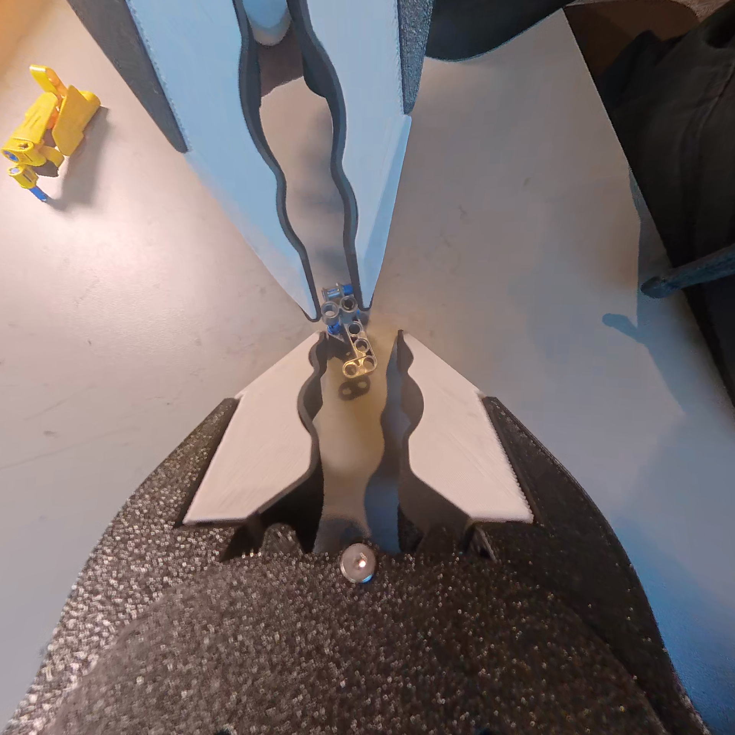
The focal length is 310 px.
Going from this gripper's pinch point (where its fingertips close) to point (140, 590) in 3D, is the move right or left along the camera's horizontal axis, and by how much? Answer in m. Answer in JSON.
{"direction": "left", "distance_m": 0.038}

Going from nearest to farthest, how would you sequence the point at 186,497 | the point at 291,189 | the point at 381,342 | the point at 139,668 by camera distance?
the point at 139,668 < the point at 186,497 < the point at 381,342 < the point at 291,189

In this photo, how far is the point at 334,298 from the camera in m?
0.128

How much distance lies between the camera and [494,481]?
0.070 metres

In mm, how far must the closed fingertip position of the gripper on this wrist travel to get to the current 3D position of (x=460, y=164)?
122

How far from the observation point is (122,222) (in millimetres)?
170

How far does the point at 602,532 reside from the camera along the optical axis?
6.1 cm

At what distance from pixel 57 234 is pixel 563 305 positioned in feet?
0.899

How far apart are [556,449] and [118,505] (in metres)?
0.200

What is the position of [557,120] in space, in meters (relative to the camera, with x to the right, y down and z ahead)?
(0.117, -0.152, 0.190)

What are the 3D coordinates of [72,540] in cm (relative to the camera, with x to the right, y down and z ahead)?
(-12.7, 7.4, 13.3)

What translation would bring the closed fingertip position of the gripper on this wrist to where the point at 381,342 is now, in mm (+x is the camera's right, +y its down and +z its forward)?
(7, 2, 3)

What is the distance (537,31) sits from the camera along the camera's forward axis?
207 millimetres

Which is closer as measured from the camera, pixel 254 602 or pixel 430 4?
pixel 254 602

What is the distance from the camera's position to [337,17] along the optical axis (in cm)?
8.1

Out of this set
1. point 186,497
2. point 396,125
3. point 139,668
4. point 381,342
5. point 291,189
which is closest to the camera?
point 139,668

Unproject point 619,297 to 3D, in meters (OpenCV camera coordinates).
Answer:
(0.133, -0.037, 0.162)

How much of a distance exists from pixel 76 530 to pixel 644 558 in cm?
24.6

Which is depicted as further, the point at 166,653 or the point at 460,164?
the point at 460,164

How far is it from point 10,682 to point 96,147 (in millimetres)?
260

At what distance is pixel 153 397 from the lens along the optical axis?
0.148 m

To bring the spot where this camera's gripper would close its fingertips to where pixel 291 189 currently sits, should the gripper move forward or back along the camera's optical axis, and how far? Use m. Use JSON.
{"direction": "forward", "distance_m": 0.024}

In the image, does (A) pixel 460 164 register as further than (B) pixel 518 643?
Yes

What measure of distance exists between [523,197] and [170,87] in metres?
0.172

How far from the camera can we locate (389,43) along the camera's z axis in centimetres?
8.5

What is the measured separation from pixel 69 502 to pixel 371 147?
18.9 centimetres

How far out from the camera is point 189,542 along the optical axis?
58 millimetres
